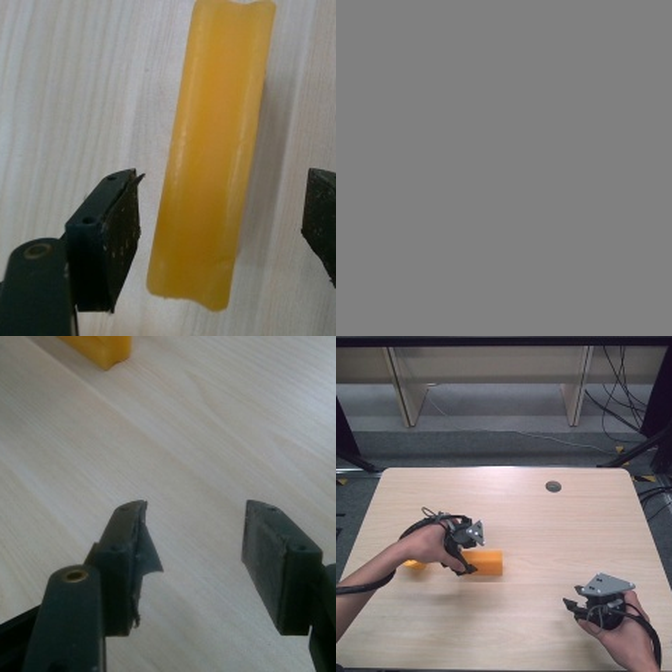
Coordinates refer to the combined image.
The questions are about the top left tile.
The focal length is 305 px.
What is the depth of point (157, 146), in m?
0.17
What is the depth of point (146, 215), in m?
0.17
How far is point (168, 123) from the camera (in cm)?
17.4
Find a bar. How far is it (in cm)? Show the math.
Pixel: (209, 140)
Edges: (171, 143), (253, 157)
Size in pixels = √((253 - 171)² + (157 - 143)²) = 83 px
Real size ≈ 2.9 cm
Depth = focal length × real size / size in pixels = 305 × 2.9 / 83 = 10.7 cm
